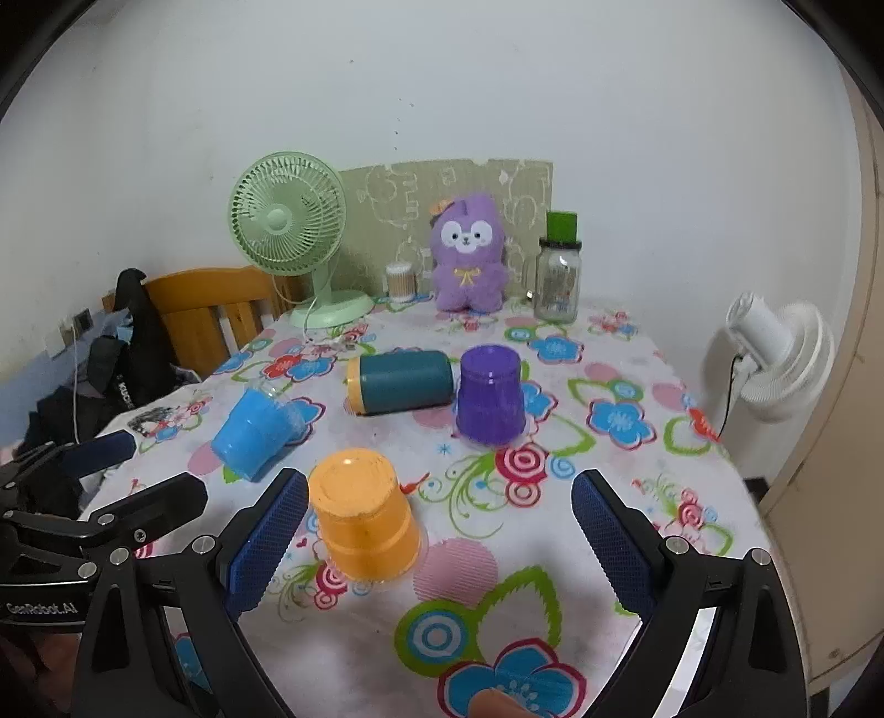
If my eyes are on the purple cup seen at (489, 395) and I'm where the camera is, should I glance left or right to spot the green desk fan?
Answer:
left
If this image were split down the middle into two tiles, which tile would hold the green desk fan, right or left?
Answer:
left
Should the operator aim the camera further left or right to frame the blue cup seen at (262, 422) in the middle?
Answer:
left
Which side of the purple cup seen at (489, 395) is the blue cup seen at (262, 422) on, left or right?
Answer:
left
